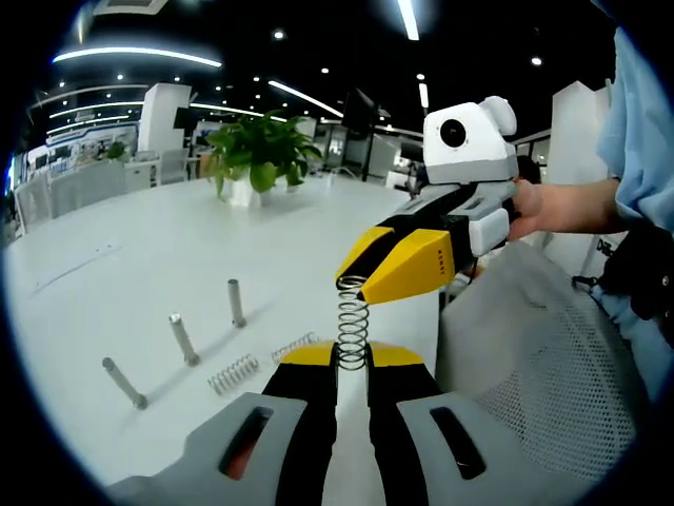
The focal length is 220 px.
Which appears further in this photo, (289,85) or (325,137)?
(325,137)

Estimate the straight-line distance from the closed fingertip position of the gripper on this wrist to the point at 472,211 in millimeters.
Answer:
106

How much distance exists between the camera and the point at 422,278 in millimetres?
101

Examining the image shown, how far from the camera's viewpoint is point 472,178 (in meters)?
0.15

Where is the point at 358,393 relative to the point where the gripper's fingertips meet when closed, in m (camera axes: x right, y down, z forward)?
(0.008, 0.079, 0.058)

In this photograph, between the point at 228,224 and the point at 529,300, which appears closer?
the point at 529,300

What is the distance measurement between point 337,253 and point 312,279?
11.6 centimetres

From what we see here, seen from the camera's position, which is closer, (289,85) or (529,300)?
(529,300)

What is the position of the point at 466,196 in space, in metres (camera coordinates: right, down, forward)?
(0.100, -0.041, 0.164)

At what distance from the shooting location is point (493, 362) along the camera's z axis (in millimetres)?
168

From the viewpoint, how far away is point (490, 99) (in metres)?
0.13

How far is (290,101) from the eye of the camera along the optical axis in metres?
4.90

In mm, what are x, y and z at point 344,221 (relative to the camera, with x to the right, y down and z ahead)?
(-3, -70, 656)

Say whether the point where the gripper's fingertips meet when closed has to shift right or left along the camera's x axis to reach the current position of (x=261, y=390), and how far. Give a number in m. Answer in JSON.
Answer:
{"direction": "left", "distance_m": 0.078}

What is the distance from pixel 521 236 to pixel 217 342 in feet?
1.11

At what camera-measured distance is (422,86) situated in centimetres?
348.9

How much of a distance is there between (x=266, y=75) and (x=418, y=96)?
345.8 centimetres

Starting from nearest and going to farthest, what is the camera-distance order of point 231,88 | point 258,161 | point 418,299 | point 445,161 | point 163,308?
point 445,161 < point 163,308 < point 418,299 < point 258,161 < point 231,88

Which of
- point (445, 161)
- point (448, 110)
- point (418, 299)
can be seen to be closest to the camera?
point (448, 110)

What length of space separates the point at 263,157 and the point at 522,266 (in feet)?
1.97

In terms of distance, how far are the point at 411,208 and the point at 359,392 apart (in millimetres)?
170

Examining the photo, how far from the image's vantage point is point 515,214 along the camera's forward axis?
164 mm

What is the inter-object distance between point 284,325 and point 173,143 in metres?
5.41

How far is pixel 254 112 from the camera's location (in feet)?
15.84

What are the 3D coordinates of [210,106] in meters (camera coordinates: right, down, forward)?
(-3.418, -3.484, 4.021)

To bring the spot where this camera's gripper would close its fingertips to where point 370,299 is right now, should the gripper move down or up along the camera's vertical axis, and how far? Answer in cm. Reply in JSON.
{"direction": "up", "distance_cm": 3.4}

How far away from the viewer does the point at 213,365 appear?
165mm
